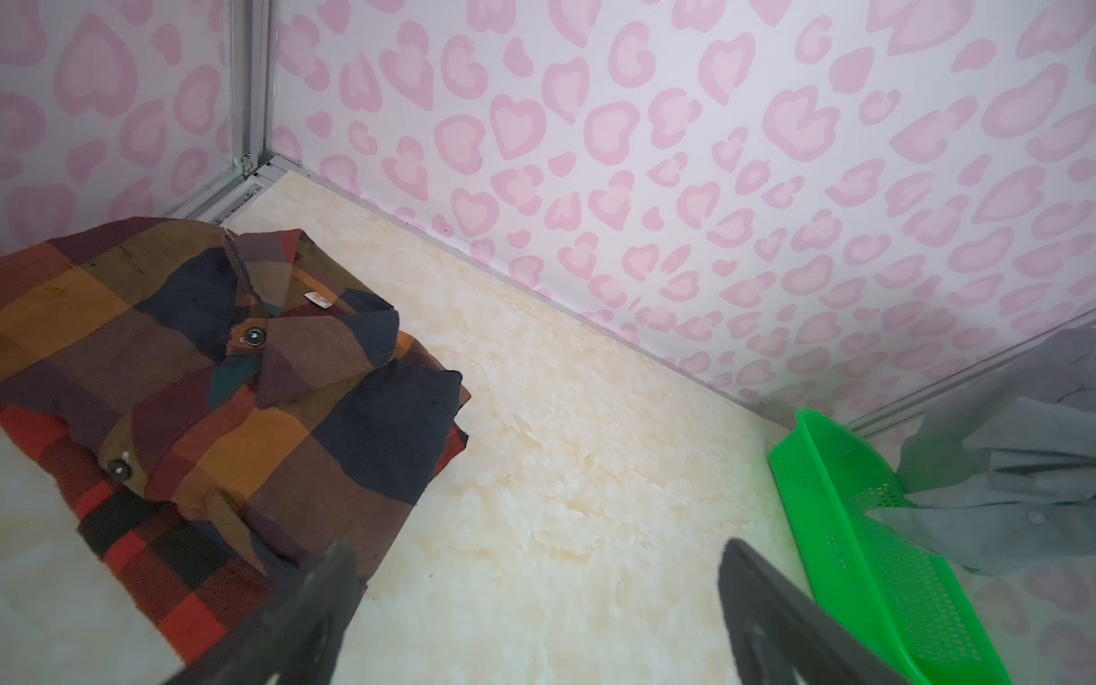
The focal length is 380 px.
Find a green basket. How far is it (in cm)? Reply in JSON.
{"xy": [926, 605], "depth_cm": 59.8}
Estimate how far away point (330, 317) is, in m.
0.29
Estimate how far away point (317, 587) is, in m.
0.08
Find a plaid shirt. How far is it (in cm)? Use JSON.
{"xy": [264, 407], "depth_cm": 24.2}
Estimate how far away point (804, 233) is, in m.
0.56
